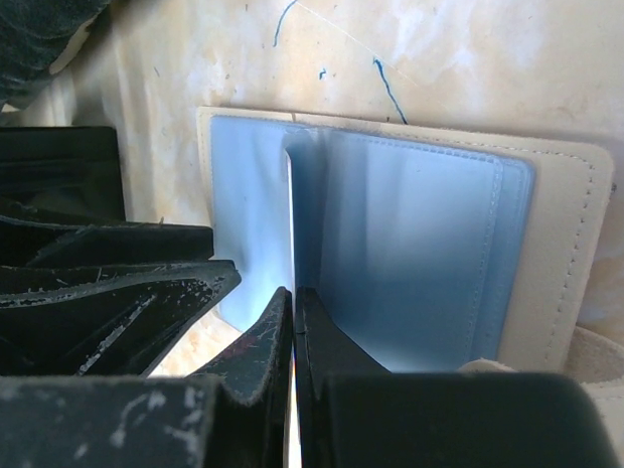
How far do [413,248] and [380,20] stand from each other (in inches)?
2.63

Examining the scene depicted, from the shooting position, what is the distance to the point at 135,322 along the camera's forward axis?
16.8 centimetres

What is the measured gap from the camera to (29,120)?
0.442 meters

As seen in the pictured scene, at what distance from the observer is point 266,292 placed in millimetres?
186

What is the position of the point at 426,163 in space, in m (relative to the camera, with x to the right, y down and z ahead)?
(0.031, -0.019, 0.120)

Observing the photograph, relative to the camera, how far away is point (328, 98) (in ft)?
0.481

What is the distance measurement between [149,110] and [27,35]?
0.071 meters

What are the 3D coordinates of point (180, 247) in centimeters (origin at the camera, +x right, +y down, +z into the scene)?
(-5.9, 0.6, 19.6)

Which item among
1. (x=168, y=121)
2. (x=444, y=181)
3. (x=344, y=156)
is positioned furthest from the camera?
(x=168, y=121)

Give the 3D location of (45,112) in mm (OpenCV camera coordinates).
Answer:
(-247, -113, 399)

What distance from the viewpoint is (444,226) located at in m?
0.119

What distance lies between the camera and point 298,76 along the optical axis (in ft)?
0.507

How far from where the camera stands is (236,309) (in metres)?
0.205

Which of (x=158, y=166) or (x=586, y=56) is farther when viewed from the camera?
(x=158, y=166)

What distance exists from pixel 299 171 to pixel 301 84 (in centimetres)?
3.1

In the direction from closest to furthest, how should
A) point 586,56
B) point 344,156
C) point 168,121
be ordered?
point 586,56, point 344,156, point 168,121

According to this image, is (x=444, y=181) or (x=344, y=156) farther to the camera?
(x=344, y=156)

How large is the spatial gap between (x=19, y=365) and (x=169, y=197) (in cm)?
12.1

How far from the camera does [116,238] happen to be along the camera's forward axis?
0.180m

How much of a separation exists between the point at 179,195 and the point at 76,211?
0.282ft

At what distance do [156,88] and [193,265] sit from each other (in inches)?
4.56

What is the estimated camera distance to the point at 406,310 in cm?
13.4

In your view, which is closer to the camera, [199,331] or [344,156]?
[344,156]
